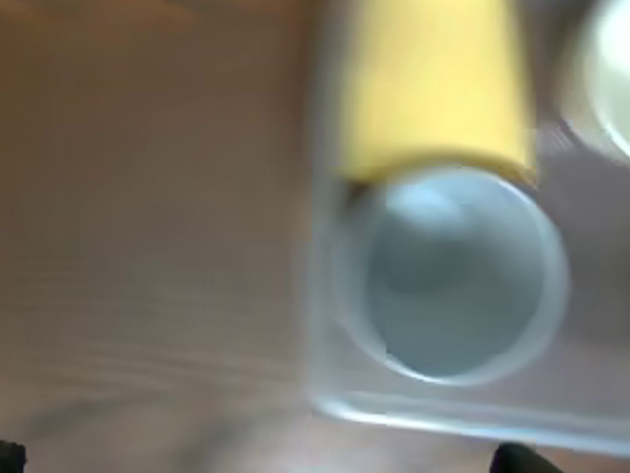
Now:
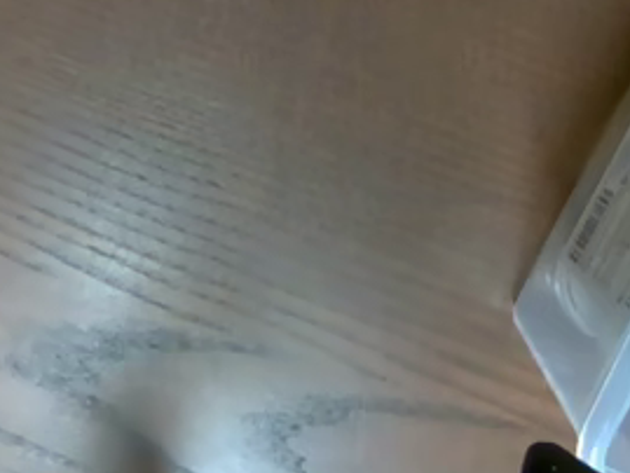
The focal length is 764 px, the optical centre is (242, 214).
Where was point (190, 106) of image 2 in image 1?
[46, 232]
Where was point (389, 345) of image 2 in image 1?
[244, 364]
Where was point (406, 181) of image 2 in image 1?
[211, 239]
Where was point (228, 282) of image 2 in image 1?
[111, 350]
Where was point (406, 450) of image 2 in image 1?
[289, 445]
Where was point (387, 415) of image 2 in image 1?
[264, 420]
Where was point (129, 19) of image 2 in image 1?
out of view
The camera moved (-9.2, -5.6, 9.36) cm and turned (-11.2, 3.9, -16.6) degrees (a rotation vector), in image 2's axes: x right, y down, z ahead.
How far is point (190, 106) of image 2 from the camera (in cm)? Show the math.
Same point in image 1: (46, 232)
Lens distortion: small
With the camera's turn undone = (46, 232) rotated by (11.2, -3.9, 16.6) degrees = (10, 15)
Shift in x = 10 − 190 = -180 px
Pixels from centre = 10 − 242 = -232 px
Depth = (focal length × move right − pixels from centre × move ahead) ÷ shift = (764 × (-9.2) − (-232) × 9.36) ÷ (-180) = (-7028.8 − (-2171.52)) ÷ (-180) = -4857.28 ÷ (-180) = 27.0 cm
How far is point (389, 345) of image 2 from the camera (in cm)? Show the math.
Same point in image 1: (244, 364)
Lens distortion: small
With the camera's turn undone = (244, 364) rotated by (11.2, -3.9, 16.6) degrees = (172, 202)
Shift in x = 172 − 389 = -217 px
Pixels from centre = 172 − 242 = -70 px
Depth = (focal length × move right − pixels from centre × move ahead) ÷ shift = (764 × (-9.2) − (-70) × 9.36) ÷ (-217) = (-7028.8 − (-655.2)) ÷ (-217) = -6373.6 ÷ (-217) = 29.4 cm
